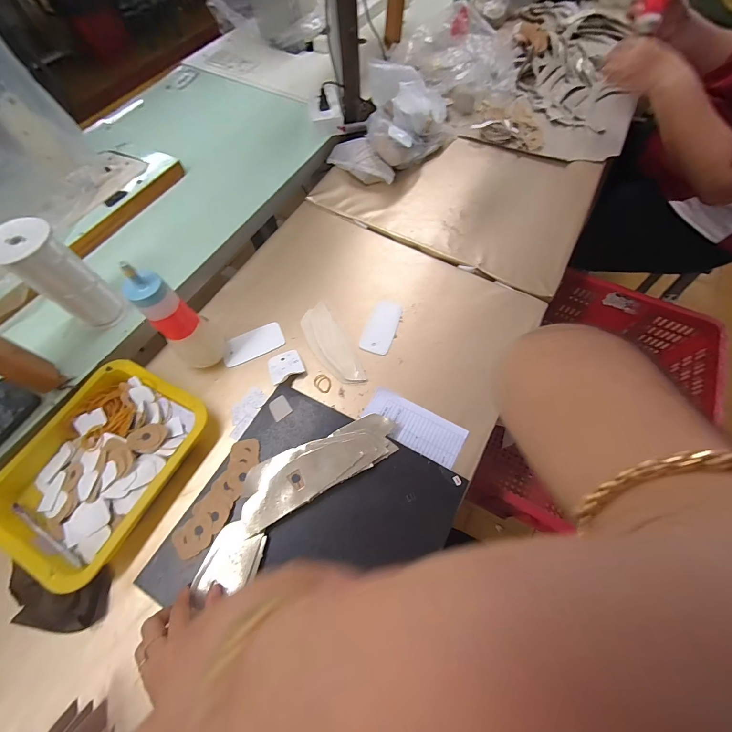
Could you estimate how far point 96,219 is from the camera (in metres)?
0.602

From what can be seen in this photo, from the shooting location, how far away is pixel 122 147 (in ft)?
2.326

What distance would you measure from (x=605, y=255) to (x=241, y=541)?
120.3 cm

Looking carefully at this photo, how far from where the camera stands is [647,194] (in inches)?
32.34

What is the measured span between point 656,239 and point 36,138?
4.452ft

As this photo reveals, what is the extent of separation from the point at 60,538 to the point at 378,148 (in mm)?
819

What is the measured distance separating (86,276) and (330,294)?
365mm

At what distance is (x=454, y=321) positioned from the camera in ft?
1.857

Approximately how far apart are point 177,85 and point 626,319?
1.293m

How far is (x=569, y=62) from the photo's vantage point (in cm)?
86.0

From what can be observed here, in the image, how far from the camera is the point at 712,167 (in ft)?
2.026

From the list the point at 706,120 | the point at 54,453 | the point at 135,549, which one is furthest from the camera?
the point at 706,120

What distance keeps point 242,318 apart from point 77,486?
32.3 centimetres

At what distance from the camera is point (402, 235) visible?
0.651 metres

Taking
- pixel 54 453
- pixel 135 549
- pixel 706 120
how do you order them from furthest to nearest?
pixel 706 120 → pixel 54 453 → pixel 135 549

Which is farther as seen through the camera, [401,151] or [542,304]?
[401,151]

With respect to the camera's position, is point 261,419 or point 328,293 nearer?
point 261,419

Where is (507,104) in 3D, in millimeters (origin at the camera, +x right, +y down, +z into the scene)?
(347, -640, 808)

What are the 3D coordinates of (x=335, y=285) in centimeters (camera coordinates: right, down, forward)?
(-5.6, -14.7, 59.9)

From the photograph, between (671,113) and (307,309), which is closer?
(307,309)

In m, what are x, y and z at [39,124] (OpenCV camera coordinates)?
(-0.561, -0.414, 0.568)

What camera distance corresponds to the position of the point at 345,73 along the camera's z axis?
2.176 ft

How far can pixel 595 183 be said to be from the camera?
0.697 m
